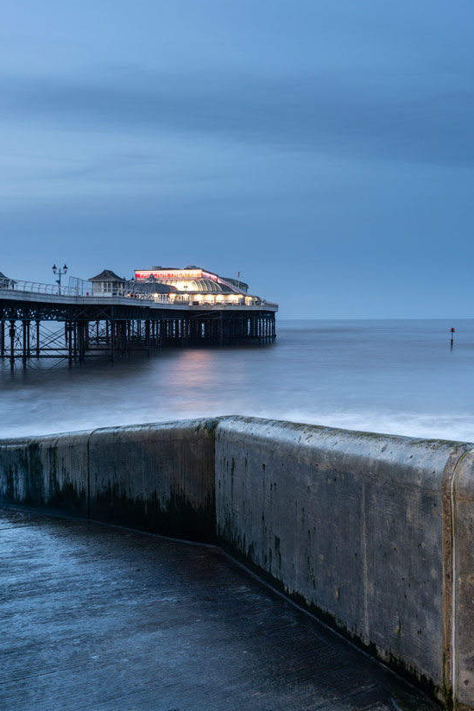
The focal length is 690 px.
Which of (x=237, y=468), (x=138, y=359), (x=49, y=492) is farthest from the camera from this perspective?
(x=138, y=359)

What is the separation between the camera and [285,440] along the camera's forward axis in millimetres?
3700

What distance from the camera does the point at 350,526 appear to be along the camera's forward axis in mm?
3158

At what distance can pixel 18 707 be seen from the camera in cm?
264

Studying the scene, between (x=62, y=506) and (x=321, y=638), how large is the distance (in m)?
2.95

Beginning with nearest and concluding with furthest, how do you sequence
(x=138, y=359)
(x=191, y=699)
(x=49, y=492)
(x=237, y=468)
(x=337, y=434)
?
1. (x=191, y=699)
2. (x=337, y=434)
3. (x=237, y=468)
4. (x=49, y=492)
5. (x=138, y=359)

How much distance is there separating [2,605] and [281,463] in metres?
1.65

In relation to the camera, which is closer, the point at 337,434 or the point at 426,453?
the point at 426,453

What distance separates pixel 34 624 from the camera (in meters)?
3.38

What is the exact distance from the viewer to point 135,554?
4423 mm

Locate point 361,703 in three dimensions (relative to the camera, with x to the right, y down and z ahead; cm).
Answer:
(47, 133, 268)

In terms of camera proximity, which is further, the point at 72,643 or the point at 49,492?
the point at 49,492

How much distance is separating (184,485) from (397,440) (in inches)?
79.4

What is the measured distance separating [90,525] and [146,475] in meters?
0.69

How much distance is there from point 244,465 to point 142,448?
1037 mm

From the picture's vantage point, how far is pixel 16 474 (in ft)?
19.7

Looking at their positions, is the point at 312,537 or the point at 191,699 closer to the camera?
the point at 191,699

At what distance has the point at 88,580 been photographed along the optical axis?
3.97 meters

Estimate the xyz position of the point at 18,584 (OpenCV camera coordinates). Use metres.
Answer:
(-1.24, 1.30, 3.91)

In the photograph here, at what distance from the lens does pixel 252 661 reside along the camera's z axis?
3007 mm

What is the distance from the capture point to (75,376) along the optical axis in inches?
1584

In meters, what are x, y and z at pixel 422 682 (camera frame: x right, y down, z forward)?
(0.72, 1.28, 2.75)

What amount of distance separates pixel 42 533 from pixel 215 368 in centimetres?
4537
